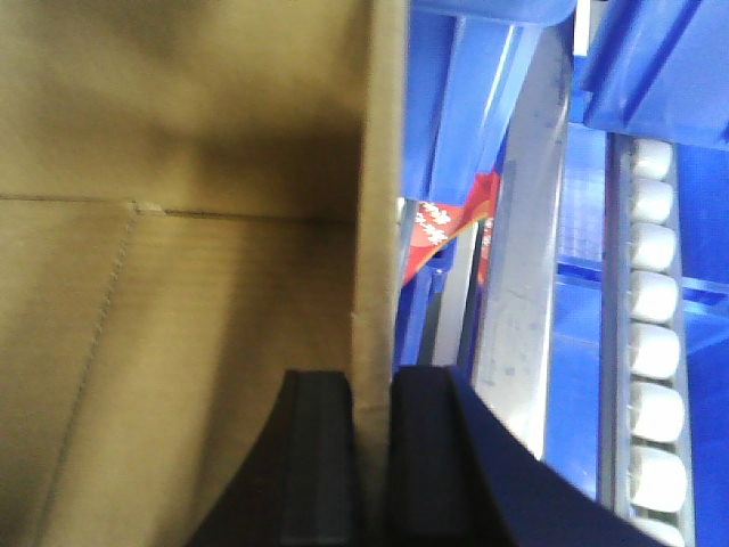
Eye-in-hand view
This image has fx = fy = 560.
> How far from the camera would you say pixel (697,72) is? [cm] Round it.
About 34 cm
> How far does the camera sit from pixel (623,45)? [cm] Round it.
About 33 cm
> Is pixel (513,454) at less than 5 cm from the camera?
No
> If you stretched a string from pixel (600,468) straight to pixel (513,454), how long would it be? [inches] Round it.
About 12 in
